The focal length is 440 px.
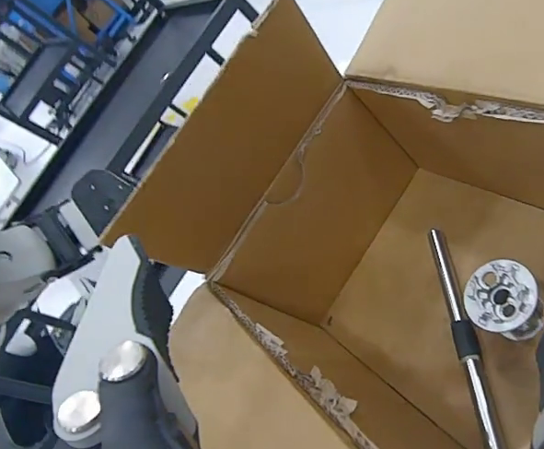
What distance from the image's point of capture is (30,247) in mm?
351

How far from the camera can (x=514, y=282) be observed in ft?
1.13

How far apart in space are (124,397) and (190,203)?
0.30 m

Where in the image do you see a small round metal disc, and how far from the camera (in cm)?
(502, 299), 35.1 cm

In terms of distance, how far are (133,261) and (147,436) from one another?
46 mm

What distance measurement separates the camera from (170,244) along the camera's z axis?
0.39 m

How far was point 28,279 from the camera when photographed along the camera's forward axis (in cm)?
34.7

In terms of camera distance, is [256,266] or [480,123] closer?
[480,123]

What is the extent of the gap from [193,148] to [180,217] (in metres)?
0.06

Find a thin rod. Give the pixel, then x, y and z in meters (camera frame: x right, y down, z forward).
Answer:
(464, 340), at (0.159, 0.106, 0.365)

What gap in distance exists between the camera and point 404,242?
47.7cm

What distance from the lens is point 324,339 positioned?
1.511ft

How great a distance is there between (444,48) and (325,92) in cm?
11.6

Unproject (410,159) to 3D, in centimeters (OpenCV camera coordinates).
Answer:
(15.0, -6.4, 49.0)

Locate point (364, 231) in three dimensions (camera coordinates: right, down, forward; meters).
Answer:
(0.096, 0.017, 0.496)

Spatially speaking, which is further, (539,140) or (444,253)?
(444,253)

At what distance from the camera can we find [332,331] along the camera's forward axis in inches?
19.66

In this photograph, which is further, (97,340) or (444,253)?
(444,253)

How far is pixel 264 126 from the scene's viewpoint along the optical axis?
38.6 centimetres
